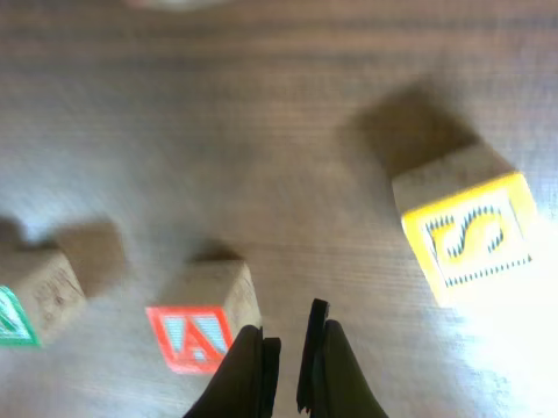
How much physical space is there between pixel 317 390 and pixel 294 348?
10.1cm

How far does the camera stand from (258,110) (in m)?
0.13

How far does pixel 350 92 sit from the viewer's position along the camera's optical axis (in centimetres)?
11.9

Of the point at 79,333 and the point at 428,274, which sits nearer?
the point at 428,274

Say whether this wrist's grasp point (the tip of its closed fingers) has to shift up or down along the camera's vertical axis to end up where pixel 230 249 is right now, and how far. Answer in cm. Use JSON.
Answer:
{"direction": "up", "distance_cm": 1.8}

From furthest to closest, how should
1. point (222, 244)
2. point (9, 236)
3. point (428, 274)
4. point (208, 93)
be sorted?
point (9, 236)
point (222, 244)
point (208, 93)
point (428, 274)

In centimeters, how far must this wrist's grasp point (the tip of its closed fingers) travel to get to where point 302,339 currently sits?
7.4

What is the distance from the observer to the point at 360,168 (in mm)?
129

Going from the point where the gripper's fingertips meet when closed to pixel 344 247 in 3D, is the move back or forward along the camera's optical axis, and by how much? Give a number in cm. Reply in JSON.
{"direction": "forward", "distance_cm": 4.7}

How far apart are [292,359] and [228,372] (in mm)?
113

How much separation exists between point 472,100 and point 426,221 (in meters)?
0.04

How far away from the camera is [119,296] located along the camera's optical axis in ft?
0.57

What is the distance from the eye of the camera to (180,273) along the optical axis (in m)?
0.16

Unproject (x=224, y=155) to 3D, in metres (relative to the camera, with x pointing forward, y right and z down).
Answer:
(0.136, -0.020, -0.020)

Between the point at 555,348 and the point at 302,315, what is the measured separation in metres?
0.09

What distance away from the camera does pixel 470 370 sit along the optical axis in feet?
0.51

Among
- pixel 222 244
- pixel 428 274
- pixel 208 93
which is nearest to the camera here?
pixel 428 274

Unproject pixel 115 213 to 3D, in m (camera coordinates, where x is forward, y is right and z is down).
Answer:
(0.156, -0.068, 0.002)

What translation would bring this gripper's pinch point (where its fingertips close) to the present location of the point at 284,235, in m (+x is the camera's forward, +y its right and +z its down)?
(0.050, 0.005, -0.025)

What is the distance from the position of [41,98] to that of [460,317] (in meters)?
0.18

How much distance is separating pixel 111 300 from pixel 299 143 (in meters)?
0.12

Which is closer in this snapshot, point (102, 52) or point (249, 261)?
point (102, 52)

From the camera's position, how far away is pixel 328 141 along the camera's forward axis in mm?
127

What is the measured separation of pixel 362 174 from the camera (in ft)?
0.42

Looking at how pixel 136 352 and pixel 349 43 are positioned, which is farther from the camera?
pixel 136 352

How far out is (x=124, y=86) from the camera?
132 millimetres

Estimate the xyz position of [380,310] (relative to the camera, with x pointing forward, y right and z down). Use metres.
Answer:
(0.151, 0.040, 0.040)
